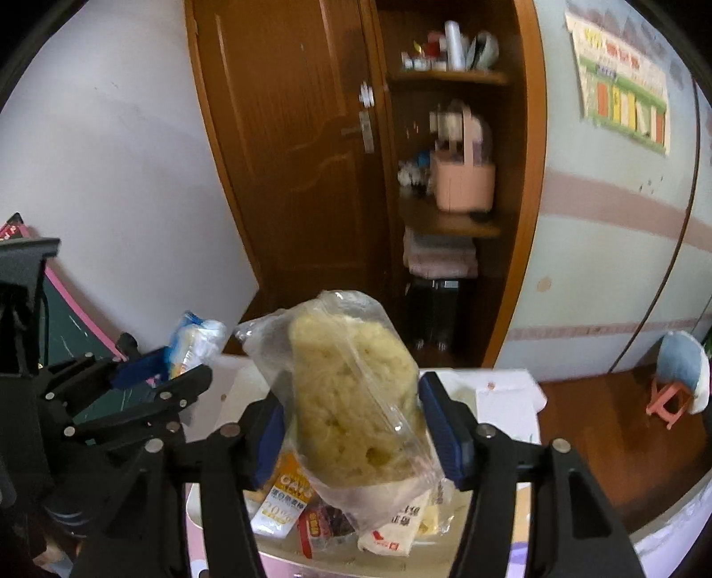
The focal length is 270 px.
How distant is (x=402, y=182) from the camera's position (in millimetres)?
978

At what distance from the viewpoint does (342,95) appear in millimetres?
914

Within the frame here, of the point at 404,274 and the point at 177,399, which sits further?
the point at 404,274

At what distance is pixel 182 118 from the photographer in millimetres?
848

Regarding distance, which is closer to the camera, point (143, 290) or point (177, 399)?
point (177, 399)

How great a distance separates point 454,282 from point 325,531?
0.94 m

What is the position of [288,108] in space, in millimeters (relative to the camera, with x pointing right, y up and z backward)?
(-313, 905, -972)

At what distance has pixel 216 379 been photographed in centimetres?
45.7

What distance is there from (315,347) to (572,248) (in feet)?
2.62

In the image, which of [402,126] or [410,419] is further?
[402,126]

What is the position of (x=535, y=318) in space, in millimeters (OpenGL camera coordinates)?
(595, -39, -768)

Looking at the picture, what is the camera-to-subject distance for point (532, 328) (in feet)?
2.62

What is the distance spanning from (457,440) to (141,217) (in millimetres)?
1176

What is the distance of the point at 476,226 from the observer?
674 millimetres

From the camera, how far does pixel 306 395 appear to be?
112mm

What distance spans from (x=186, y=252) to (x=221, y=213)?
1.116 feet

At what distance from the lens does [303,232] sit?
4.656 ft

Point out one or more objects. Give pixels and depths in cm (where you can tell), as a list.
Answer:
- small stool (668, 400)
- bin (459, 519): 21.4 cm
